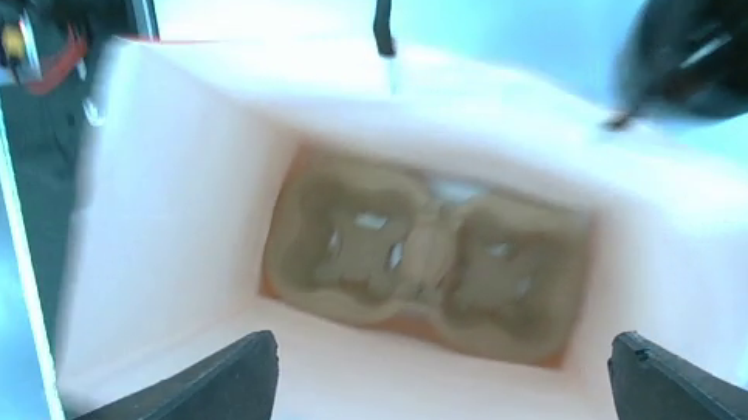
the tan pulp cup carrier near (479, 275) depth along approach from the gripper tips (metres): 0.193
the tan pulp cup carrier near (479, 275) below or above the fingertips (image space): above
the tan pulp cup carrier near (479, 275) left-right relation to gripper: right
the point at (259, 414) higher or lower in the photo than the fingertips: lower
